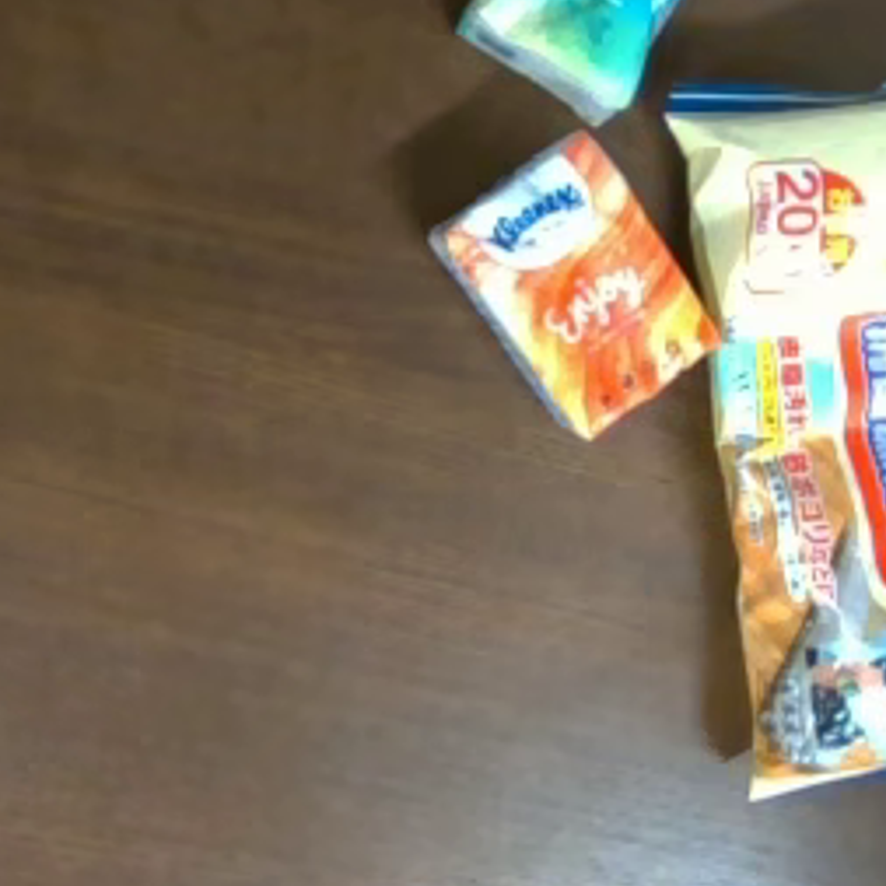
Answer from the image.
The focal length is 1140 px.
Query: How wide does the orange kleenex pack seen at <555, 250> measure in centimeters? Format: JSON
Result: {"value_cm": 5.4}
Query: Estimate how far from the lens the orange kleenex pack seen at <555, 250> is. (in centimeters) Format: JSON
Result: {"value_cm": 32.2}
